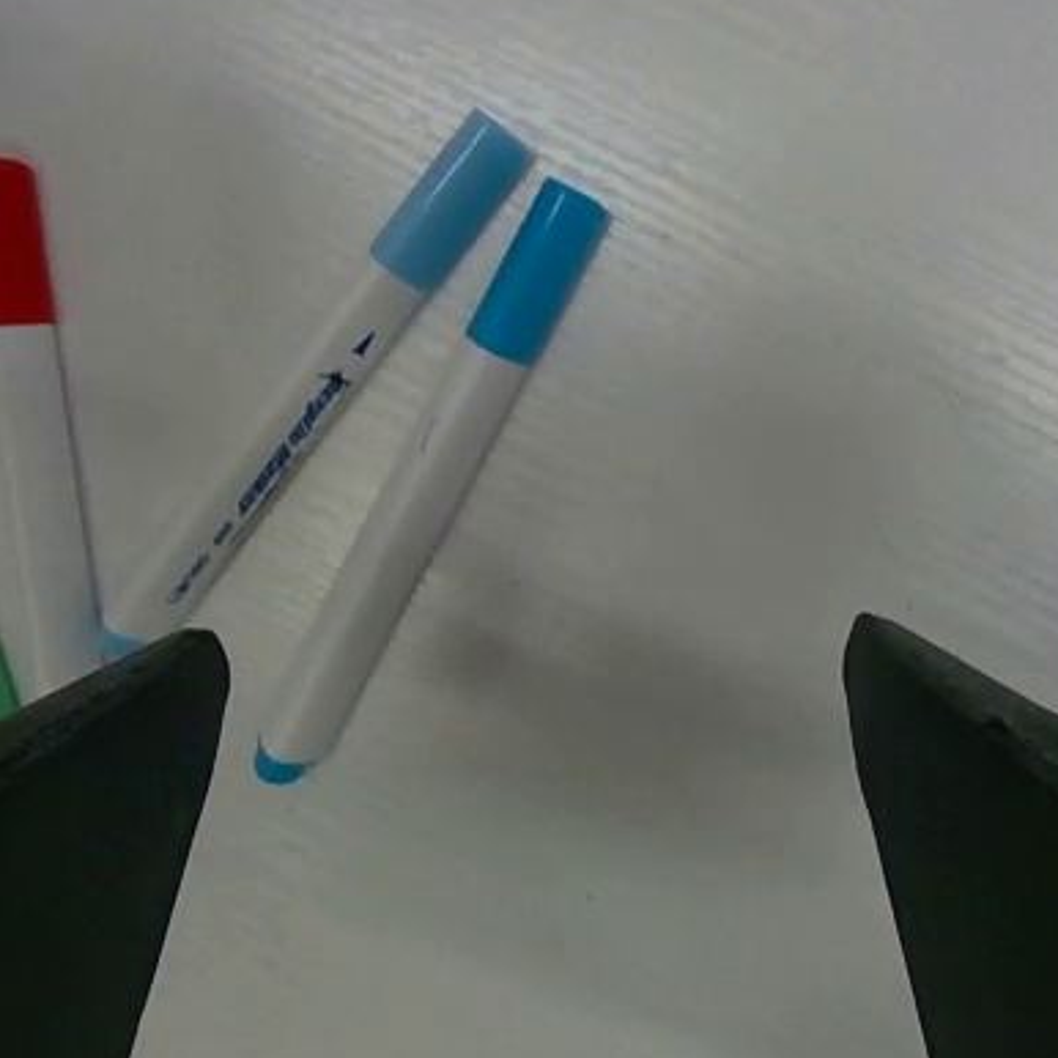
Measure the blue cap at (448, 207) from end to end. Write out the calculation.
True size ~ 3.0 cm
Opposite edges: (398, 274), (505, 133)
Apparent size = sqrt((505 - 398)**2 + (274 - 133)**2) = 177 px
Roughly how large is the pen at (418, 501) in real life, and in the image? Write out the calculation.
True size ~ 12.1 cm
Opposite edges: (271, 783), (580, 196)
Apparent size = sqrt((580 - 271)**2 + (783 - 196)**2) = 663 px
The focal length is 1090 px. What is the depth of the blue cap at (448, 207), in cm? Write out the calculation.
Distance from the camera = focal length * true size / apparent size = 1090 * 3.0 / 177 = 18.5 cm
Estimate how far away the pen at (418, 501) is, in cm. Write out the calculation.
Distance from the camera = focal length * true size / apparent size = 1090 * 12.1 / 663 = 19.9 cm
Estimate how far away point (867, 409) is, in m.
0.185
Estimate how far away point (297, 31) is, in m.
0.188
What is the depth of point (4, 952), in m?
0.092
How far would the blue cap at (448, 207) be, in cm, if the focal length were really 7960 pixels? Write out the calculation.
Distance from the camera = focal length * true size / apparent size = 7960 * 3.0 / 177 = 134.9 cm
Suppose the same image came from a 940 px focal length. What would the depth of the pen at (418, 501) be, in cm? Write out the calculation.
Distance from the camera = focal length * true size / apparent size = 940 * 12.1 / 663 = 17.2 cm
